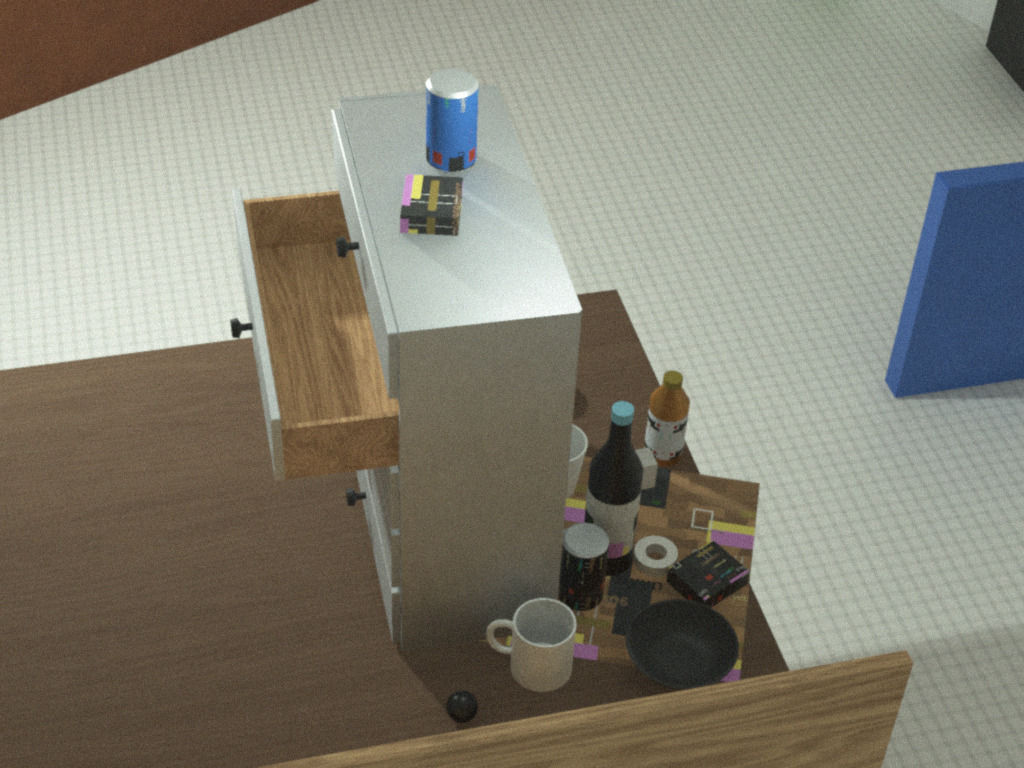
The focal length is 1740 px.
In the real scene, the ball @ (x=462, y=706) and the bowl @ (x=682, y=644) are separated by 0.34m, point to point.
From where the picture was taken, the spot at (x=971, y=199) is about 3.43m away.
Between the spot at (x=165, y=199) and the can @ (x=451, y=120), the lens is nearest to the can @ (x=451, y=120).
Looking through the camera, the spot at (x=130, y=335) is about 3.83m away.
